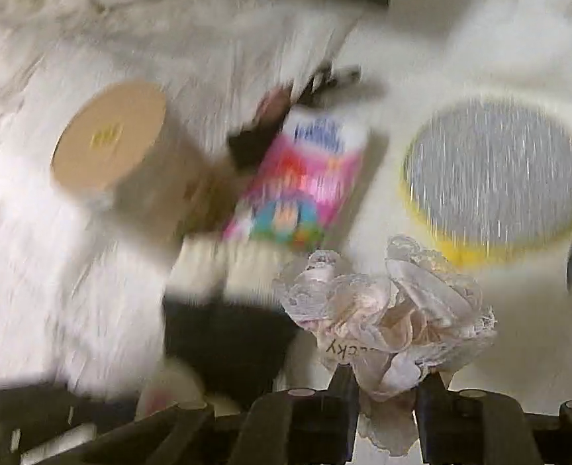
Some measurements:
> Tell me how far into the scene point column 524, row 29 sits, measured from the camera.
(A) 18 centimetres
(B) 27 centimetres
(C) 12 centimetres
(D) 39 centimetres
(B) 27 centimetres
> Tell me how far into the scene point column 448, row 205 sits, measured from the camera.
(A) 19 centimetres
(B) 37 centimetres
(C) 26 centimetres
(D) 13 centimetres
(C) 26 centimetres
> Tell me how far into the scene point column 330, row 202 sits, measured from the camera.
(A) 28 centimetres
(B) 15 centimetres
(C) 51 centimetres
(A) 28 centimetres
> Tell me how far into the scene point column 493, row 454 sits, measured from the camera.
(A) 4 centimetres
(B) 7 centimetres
(B) 7 centimetres
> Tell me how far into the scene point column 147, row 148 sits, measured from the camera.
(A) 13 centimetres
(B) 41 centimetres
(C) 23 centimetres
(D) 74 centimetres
(C) 23 centimetres
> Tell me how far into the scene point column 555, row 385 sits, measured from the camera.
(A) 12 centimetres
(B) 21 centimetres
(B) 21 centimetres
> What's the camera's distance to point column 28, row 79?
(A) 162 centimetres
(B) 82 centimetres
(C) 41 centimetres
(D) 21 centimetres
(C) 41 centimetres
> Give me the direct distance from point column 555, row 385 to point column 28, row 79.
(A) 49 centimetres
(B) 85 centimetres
(A) 49 centimetres
